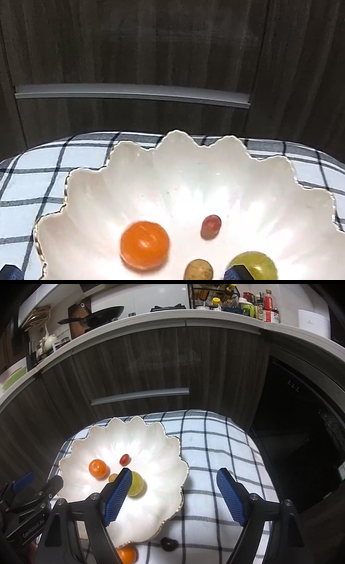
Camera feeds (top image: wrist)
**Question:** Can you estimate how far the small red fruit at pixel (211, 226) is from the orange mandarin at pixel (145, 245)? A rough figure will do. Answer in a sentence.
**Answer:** The orange mandarin at pixel (145, 245) and the small red fruit at pixel (211, 226) are 78 millimeters apart.

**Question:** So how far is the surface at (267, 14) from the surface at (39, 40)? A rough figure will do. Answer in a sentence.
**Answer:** The surface at (39, 40) lies at a distance from the surface at (267, 14) of about 503 millimeters.

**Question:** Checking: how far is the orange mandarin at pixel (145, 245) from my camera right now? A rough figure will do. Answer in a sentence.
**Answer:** From the lens, the orange mandarin at pixel (145, 245) is about 234 millimeters away.

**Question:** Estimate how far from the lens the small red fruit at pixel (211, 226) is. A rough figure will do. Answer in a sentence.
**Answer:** The depth of the small red fruit at pixel (211, 226) is 280 millimeters.

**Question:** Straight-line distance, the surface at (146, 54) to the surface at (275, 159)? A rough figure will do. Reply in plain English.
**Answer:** Straight-line distance, the surface at (146, 54) to the surface at (275, 159): 422 millimeters.

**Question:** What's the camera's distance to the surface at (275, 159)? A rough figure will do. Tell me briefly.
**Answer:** The depth at the surface at (275, 159) is 309 millimeters.

